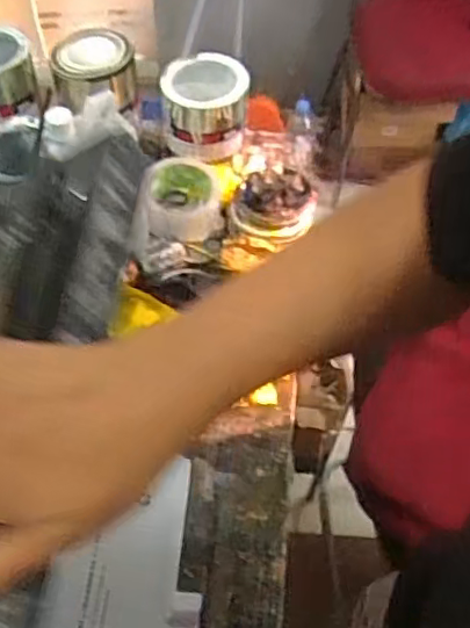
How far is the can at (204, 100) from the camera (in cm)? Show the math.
Endpoints: (208, 52), (208, 163)
Physical span ≈ 14.4 cm
Span in the image = 163 - 52 = 111 px
Focal length ≈ 680 px
Depth = focal length * physical span / span in the image = 680 * 14.4 / 111 = 88.2 cm
